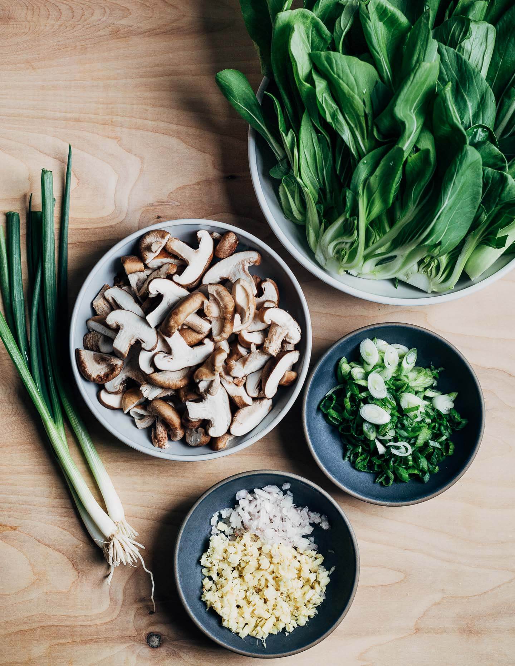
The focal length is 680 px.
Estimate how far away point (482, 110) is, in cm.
42.6
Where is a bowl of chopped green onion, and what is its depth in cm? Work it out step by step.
Location: (393, 413)
Edges: (341, 339), (445, 489)
Apparent span = sqrt((445 - 341)^2 + (489 - 339)^2) = 183 px
True span: about 14.0 cm
Depth = focal length * true span / apparent span = 680 * 14.0 / 183 = 52.0 cm
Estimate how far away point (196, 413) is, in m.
0.479
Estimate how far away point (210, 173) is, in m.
0.525
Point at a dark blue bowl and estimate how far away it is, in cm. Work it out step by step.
Location: (325, 541)
Edges: (176, 541), (356, 584)
Apparent span = sqrt((356 - 176)^2 + (584 - 541)^2) = 185 px
True span: about 13.8 cm
Depth = focal length * true span / apparent span = 680 * 13.8 / 185 = 50.7 cm
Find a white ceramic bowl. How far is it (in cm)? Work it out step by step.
Location: (263, 269)
Edges: (89, 407), (289, 269)
Apparent span = sqrt((289 - 89)^2 + (407 - 269)^2) = 243 px
True span: about 17.4 cm
Depth = focal length * true span / apparent span = 680 * 17.4 / 243 = 48.7 cm
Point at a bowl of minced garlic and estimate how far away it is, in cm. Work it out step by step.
Location: (266, 564)
Edges: (231, 476), (302, 651)
Apparent span = sqrt((302 - 231)^2 + (651 - 476)^2) = 189 px
True span: about 14.1 cm
Depth = focal length * true span / apparent span = 680 * 14.1 / 189 = 50.7 cm
